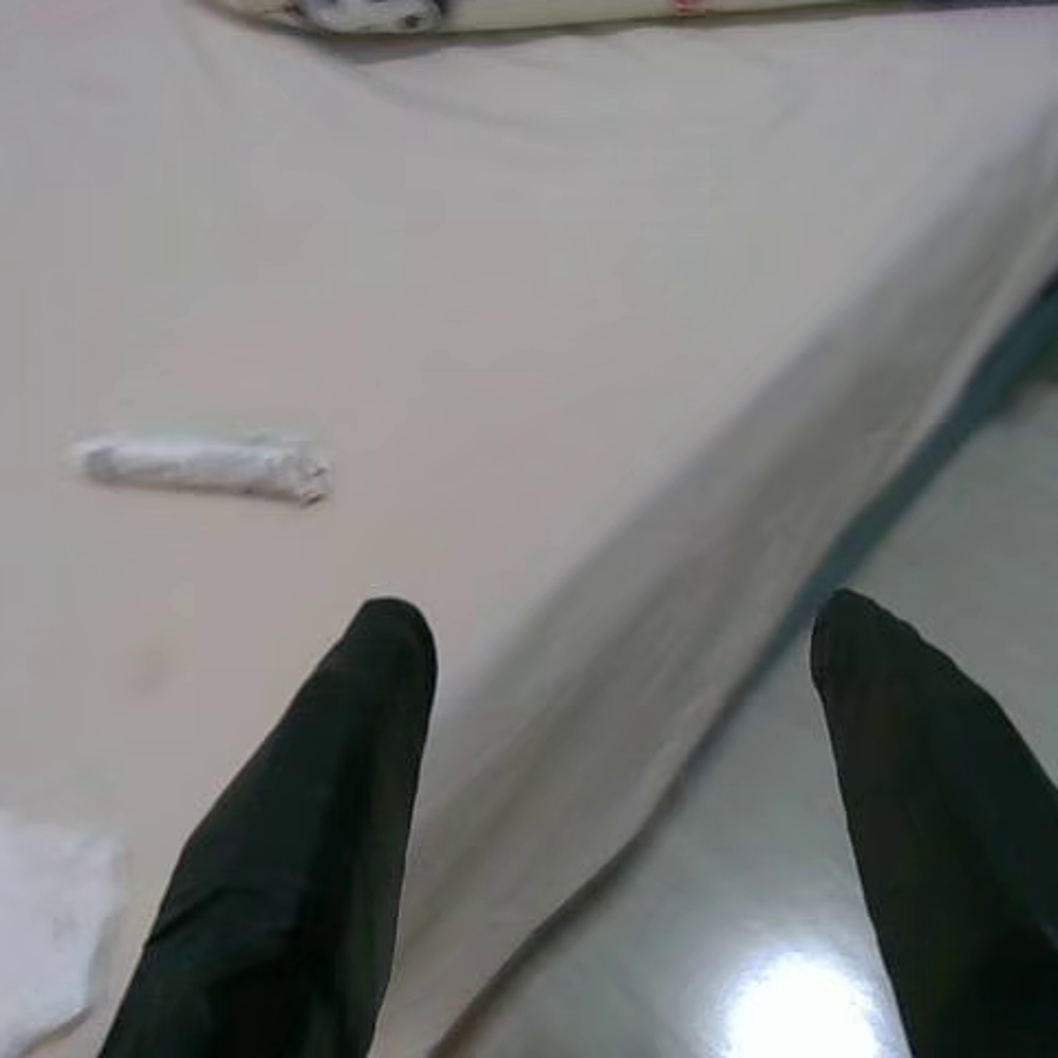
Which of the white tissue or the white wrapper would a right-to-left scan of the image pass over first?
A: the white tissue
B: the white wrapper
B: the white wrapper
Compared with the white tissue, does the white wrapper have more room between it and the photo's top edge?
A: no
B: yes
A: no
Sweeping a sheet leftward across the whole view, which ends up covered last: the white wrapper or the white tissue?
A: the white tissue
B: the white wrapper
A: the white tissue
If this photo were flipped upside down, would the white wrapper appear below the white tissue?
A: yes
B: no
A: yes
